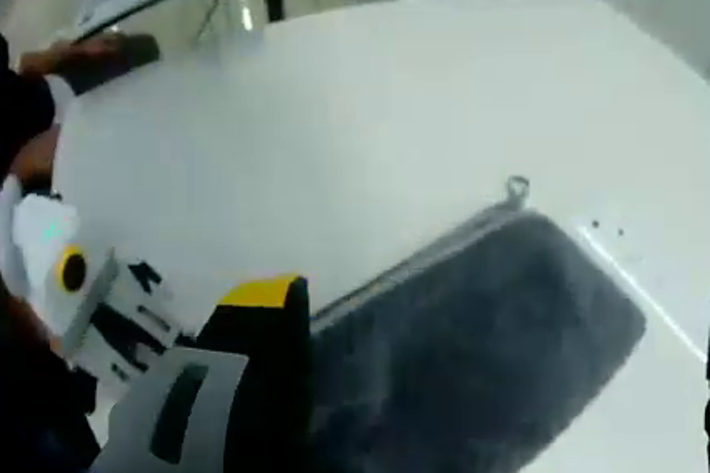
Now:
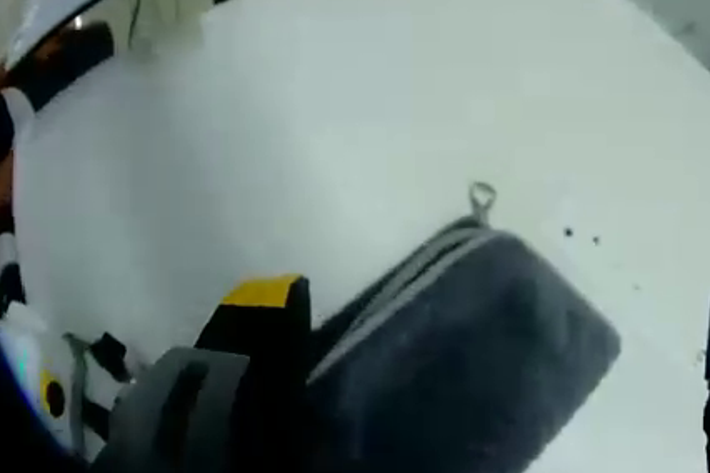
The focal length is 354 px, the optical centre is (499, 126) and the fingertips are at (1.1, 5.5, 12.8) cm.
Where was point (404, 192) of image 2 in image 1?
[446, 179]
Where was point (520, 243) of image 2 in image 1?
[550, 222]
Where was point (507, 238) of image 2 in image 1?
[538, 216]
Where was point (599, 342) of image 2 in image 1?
[623, 318]
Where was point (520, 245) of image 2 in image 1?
[550, 223]
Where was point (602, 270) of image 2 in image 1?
[627, 259]
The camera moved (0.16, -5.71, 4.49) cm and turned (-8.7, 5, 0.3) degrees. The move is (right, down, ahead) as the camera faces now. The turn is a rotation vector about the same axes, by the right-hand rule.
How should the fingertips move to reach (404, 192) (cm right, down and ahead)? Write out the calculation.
Same point in image 1: (446, 179)
Lens distortion: small
Without the rotation = (446, 179) rotated by (8.7, -5, -0.3) degrees = (415, 126)
Shift in y = 126 - 192 = -66 px
Pixels from centre = 126 - 126 = 0 px
Depth = (focal length × move down - pixels from centre × move ahead) / shift = (354 × (-5.71) - 0 × 4.49) / (-66) = (-2021.34 - 0) / (-66) = -2021.34 / (-66) = 30.6 cm
Right of the camera ≈ -8.5 cm
Down from the camera ≈ 5.9 cm
Offset = (right, down, depth) - fingertips = (-8.5, 5.9, 30.6) - (1.1, 5.5, 12.8) = (-9.6, 0.4, 17.8) cm
Would the fingertips close on that exact spot? no
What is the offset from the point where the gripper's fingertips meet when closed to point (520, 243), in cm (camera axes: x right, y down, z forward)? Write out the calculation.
Same point in image 1: (550, 222)
Lens distortion: small
Without the rotation = (550, 222) rotated by (8.7, -5, -0.3) degrees = (518, 165)
Shift in y = 165 - 243 = -78 px
Pixels from centre = 165 - 126 = 39 px
Depth = (focal length × move down - pixels from centre × move ahead) / shift = (354 × (-5.71) - 39 × 4.49) / (-78) = (-2021.34 - 175.11) / (-78) = -2196.45 / (-78) = 28.2 cm
Right of the camera ≈ 1.8 cm
Down from the camera ≈ 9.8 cm
Offset = (right, down, depth) - fingertips = (1.8, 9.8, 28.2) - (1.1, 5.5, 12.8) = (0.7, 4.3, 15.4) cm
Would the fingertips close on that exact spot? no
